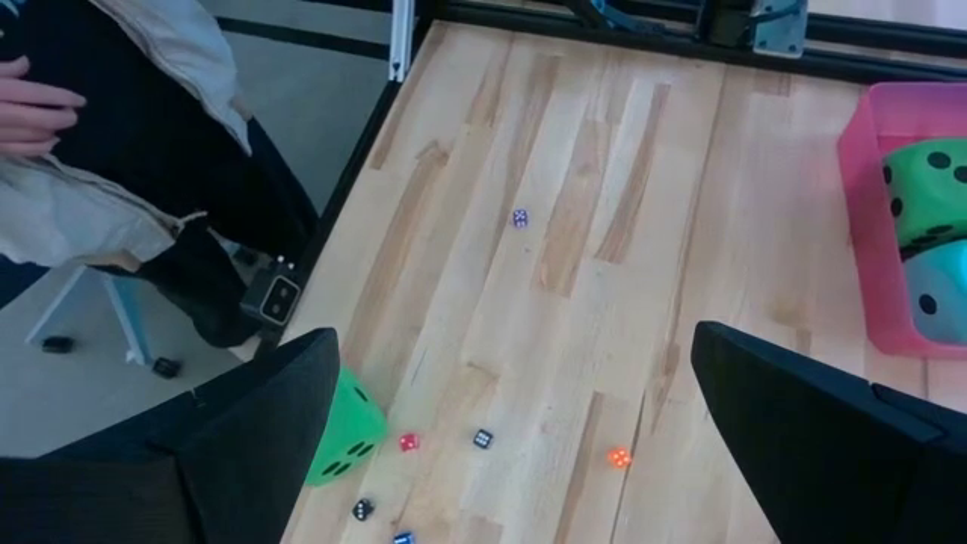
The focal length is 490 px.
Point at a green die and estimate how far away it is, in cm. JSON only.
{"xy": [925, 168], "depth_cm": 41.0}
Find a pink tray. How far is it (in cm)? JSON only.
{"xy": [908, 112], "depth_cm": 48.9}
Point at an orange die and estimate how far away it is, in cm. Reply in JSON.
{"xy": [620, 458], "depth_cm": 43.2}
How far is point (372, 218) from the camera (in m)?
0.55
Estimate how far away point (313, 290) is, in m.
0.53
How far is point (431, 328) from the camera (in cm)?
49.7
